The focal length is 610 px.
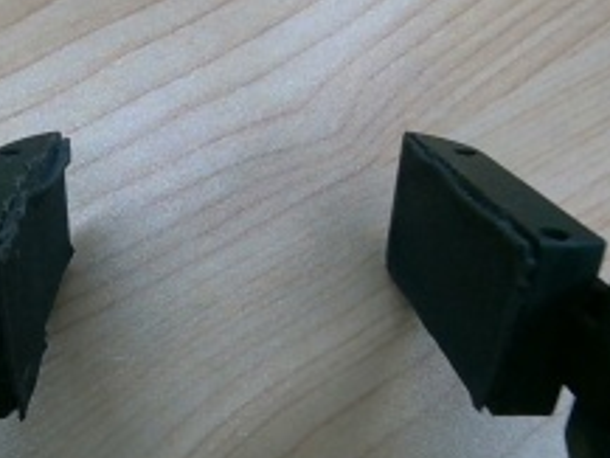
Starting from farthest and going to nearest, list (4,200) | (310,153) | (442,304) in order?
(310,153) > (442,304) > (4,200)

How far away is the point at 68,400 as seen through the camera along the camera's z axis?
3.60 inches

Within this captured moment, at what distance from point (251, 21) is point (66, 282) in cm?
6.8

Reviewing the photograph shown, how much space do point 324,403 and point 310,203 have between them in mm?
35

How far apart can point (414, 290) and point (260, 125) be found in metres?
0.043

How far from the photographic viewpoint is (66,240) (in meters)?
0.097

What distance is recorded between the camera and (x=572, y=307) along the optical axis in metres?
0.077

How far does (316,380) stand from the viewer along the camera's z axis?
10.0 cm

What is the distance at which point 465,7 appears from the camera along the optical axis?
139 millimetres

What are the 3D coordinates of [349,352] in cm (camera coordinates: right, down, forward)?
(0.7, 2.0, 10.3)

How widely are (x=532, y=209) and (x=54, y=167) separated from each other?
0.064 meters

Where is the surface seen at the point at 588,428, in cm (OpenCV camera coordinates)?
(3.1, 2.2, 7.7)

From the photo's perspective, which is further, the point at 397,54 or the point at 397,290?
the point at 397,54

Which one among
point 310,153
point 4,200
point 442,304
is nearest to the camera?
point 4,200

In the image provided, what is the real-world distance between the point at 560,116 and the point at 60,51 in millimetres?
101

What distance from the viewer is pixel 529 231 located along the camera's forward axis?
0.075 meters

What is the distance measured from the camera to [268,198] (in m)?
0.112

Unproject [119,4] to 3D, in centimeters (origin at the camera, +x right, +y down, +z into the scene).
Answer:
(-4.0, -4.8, 12.4)

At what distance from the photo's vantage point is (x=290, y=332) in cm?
10.3

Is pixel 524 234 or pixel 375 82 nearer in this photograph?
pixel 524 234

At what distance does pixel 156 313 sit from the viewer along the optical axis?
99 millimetres

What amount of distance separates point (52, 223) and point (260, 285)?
3.7 cm
